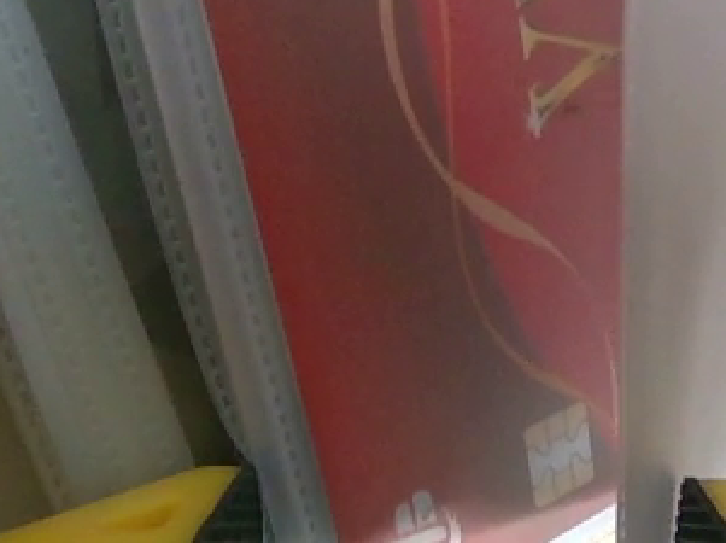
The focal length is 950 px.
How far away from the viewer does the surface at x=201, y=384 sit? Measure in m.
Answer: roughly 0.095 m
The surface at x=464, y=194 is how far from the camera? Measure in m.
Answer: roughly 0.092 m
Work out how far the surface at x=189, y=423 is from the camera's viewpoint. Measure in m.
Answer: roughly 0.097 m
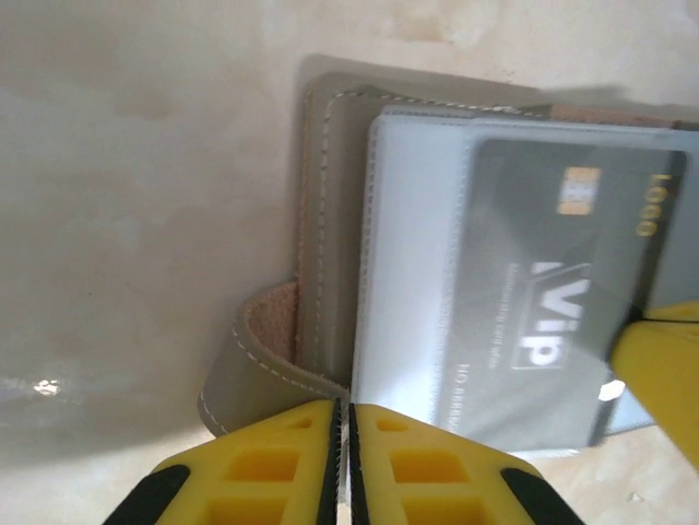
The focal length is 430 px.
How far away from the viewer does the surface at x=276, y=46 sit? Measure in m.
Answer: roughly 0.078 m
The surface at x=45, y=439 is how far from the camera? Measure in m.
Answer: roughly 0.084 m
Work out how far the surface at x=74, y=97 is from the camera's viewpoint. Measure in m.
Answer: roughly 0.070 m
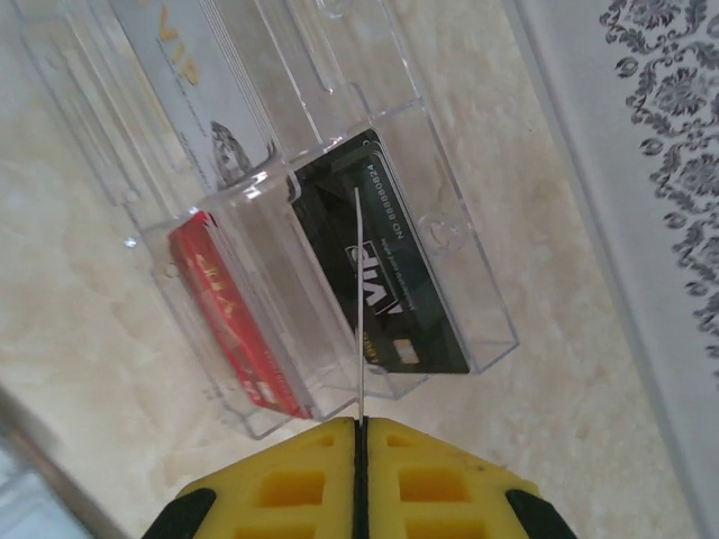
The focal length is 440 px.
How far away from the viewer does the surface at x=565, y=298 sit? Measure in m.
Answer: roughly 0.332 m
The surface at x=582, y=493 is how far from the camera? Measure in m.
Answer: roughly 0.335 m
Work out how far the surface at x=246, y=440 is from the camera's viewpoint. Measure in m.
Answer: roughly 0.217 m
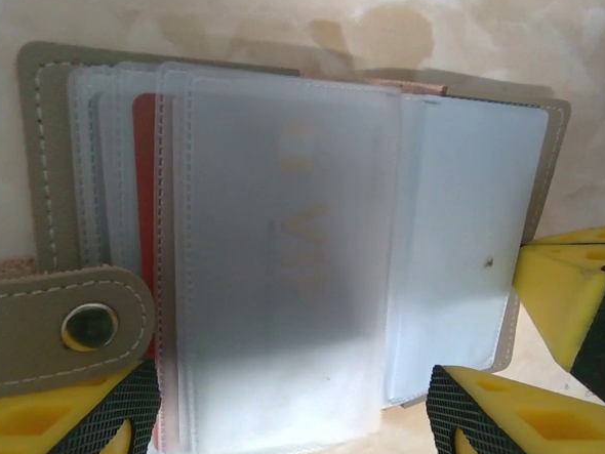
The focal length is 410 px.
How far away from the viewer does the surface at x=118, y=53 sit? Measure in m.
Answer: roughly 0.082 m
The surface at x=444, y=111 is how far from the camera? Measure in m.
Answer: roughly 0.112 m
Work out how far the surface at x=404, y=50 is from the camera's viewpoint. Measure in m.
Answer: roughly 0.114 m
